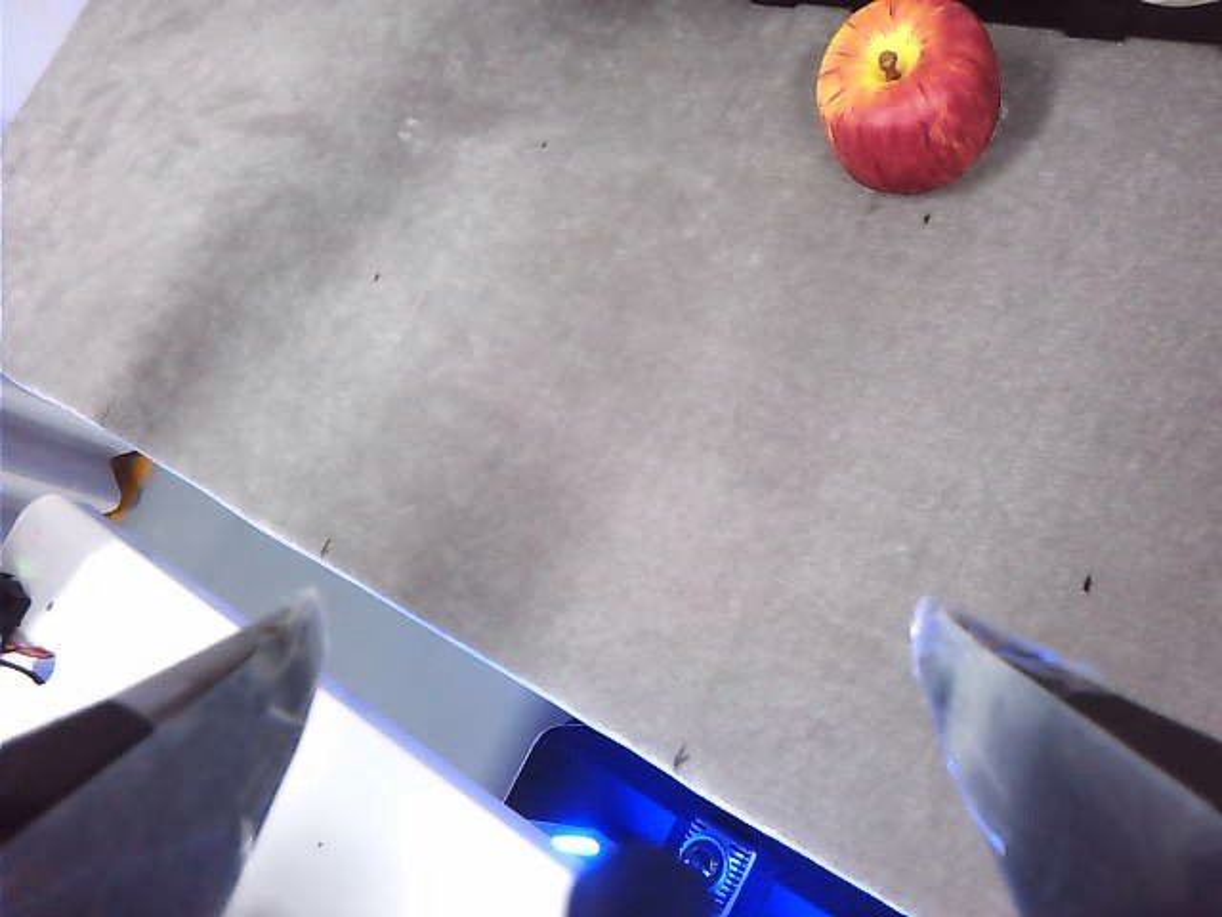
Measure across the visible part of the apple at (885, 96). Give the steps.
Real size ≈ 6.9 cm
Edges: (816, 96), (999, 96)
Size in pixels = 999 - 816 = 183 px
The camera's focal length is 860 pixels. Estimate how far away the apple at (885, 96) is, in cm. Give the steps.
Distance = focal length × real size / size in pixels = 860 × 6.9 / 183 = 32.4 cm
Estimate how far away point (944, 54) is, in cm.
32.2
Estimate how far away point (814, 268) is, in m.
0.389
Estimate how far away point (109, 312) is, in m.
0.598
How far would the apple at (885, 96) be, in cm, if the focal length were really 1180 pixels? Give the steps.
Distance = focal length × real size / size in pixels = 1180 × 6.9 / 183 = 44.5 cm
